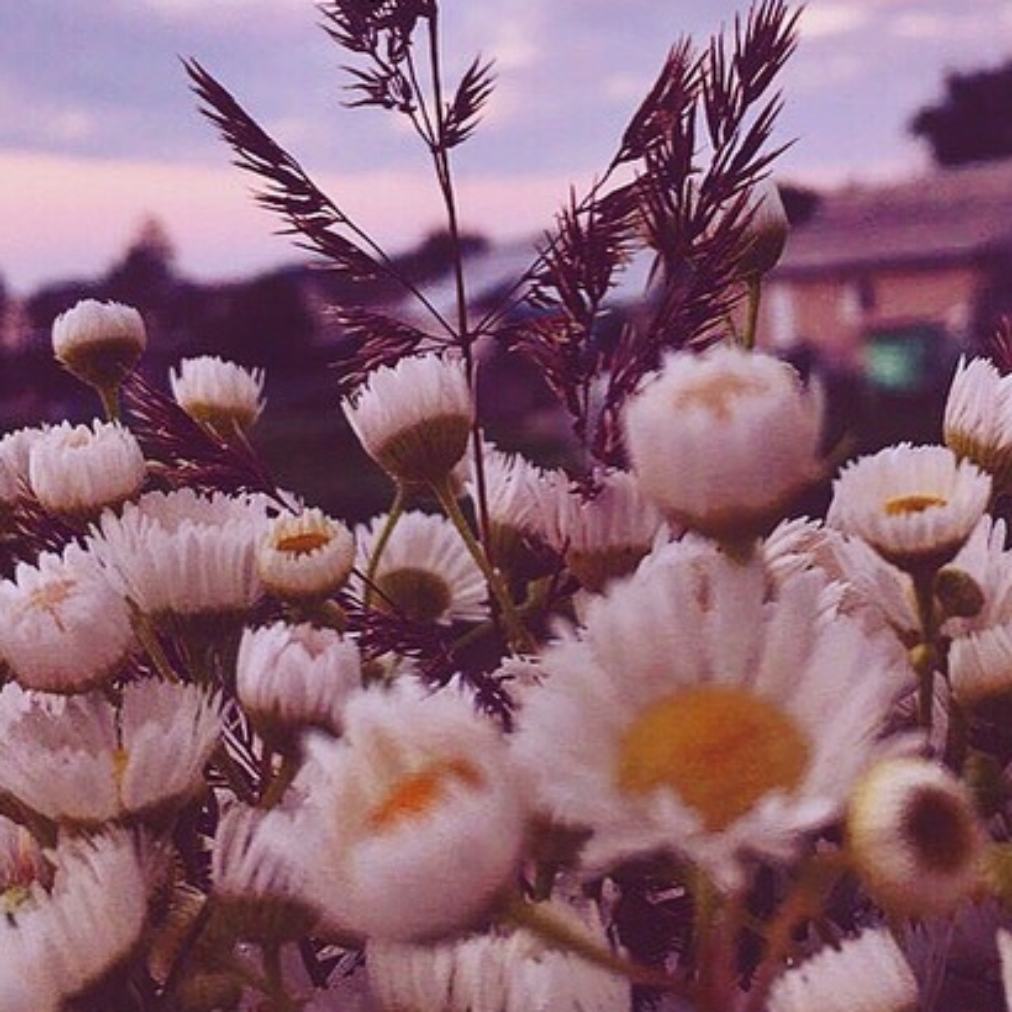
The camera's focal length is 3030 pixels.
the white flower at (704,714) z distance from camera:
16 centimetres
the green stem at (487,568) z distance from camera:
20 centimetres
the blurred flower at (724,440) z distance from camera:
15 centimetres
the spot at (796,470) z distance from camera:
15 centimetres
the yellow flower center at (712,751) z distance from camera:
15 centimetres
